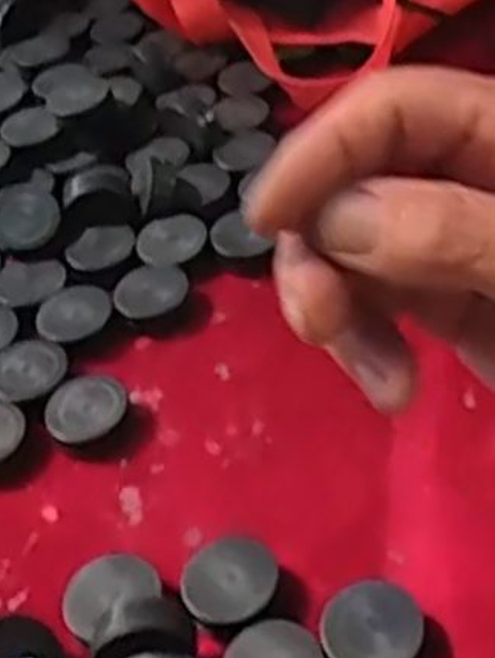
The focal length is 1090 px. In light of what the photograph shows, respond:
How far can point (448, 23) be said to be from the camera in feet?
1.890

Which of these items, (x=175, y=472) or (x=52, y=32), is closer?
(x=175, y=472)

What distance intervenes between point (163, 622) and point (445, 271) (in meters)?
0.175

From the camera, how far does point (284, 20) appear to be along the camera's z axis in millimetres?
611

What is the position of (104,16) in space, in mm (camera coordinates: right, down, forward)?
(-88, -192, 665)

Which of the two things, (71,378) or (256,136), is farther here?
(256,136)

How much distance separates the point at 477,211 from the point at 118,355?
0.881ft

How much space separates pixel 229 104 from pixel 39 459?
0.759ft

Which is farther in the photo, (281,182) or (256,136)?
(256,136)

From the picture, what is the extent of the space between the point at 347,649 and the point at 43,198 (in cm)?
26.1

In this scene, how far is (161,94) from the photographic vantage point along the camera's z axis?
610 mm

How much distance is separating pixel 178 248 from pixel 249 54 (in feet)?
0.492

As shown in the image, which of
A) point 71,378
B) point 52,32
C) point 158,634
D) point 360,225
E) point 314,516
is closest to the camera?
point 360,225

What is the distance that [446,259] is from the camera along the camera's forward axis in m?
0.233

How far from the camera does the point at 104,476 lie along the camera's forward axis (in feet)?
1.437

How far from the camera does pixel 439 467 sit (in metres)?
0.410

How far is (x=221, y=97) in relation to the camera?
23.25 inches

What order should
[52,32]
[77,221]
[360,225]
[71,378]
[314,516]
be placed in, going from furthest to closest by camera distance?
[52,32] > [77,221] > [71,378] > [314,516] > [360,225]

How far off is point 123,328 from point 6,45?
0.261 metres

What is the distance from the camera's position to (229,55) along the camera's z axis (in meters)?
0.616

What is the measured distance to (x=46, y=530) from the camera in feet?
1.400

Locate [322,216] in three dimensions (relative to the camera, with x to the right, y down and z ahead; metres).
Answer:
(0.017, -0.025, 0.244)

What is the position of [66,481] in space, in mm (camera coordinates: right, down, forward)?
(-70, 59, 441)
